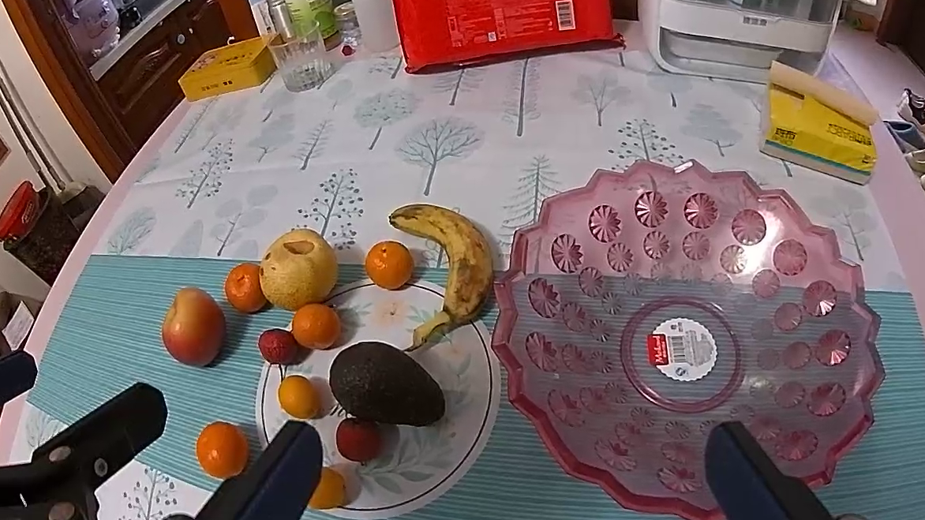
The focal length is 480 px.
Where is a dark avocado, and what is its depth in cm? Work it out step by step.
Position in the image: (379, 383)
Opposite edges: (384, 422), (391, 346)
Apparent span = √((391 − 384)² + (422 − 346)²) = 76 px
Actual span ≈ 5.3 cm
Depth = focal length × actual span / apparent span = 480 × 5.3 / 76 = 33.5 cm
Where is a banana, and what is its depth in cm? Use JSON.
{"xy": [471, 272], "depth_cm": 37.9}
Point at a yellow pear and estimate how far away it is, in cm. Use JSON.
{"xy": [300, 265], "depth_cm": 35.7}
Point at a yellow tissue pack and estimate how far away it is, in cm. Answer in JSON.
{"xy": [804, 129], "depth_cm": 42.6}
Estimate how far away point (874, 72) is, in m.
1.91
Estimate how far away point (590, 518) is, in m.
0.29
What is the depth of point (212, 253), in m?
0.46
